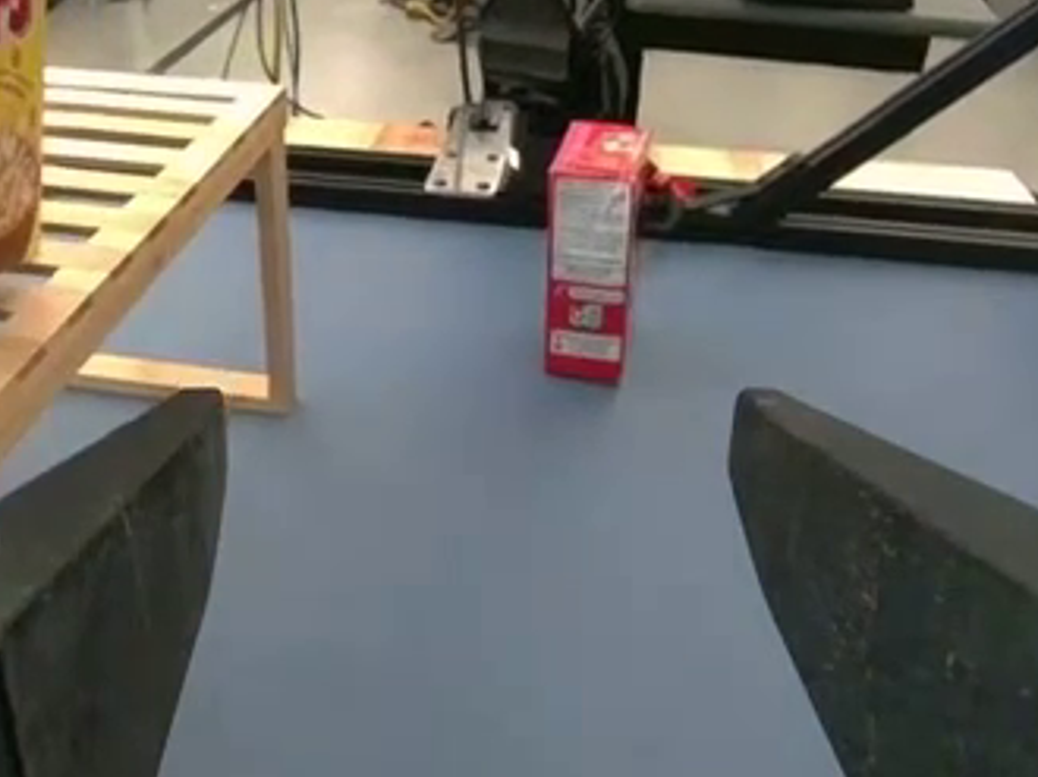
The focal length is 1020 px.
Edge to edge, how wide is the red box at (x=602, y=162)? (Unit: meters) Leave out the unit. 0.041
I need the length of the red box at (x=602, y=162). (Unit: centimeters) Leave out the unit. 13.3
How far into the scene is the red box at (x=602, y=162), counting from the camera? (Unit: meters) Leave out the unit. 0.498
